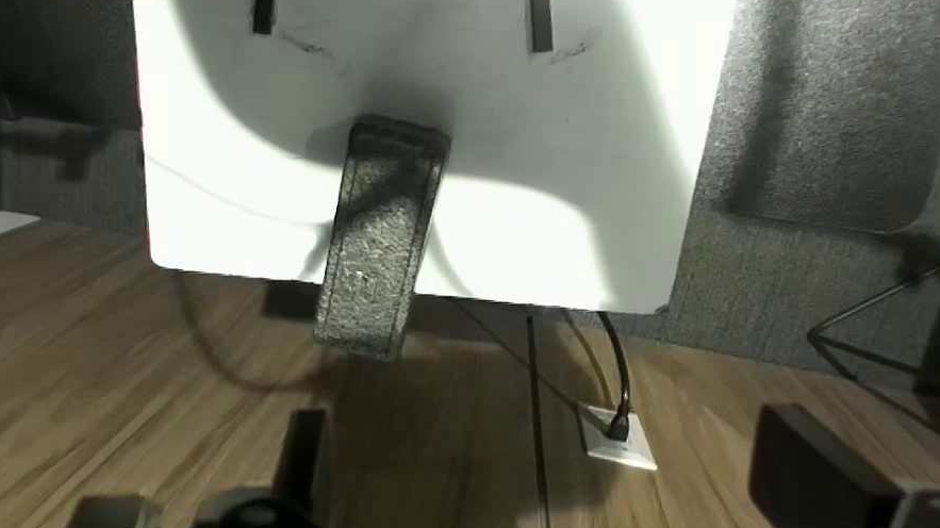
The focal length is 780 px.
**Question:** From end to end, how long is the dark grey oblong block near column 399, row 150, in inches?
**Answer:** Approximately 5.0 in.

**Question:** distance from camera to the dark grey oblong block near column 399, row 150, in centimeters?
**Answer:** Approximately 38.8 cm.

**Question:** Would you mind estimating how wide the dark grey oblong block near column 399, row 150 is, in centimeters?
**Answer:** Approximately 4.9 cm.

